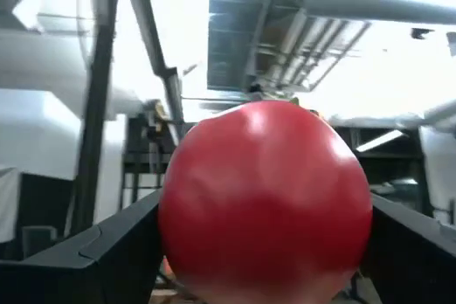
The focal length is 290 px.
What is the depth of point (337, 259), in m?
0.076
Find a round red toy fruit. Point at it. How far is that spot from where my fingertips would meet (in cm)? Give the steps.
Where the fingertips would meet: pixel (266, 203), depth ≈ 10.9 cm
Round red toy fruit: pixel (266, 212), depth ≈ 7.2 cm
Forward = object depth − fingertip depth = 7.2 − 10.9 = -3.7 cm
Right of the fingertips ≈ -0.3 cm
Down from the fingertips ≈ -0.4 cm
Distance = √(forward² + right² + down²) = √((-3.7)² + (-0.3)² + (-0.4)²) = 3.7 cm
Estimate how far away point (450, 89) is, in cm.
349.0
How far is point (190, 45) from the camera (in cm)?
275.3
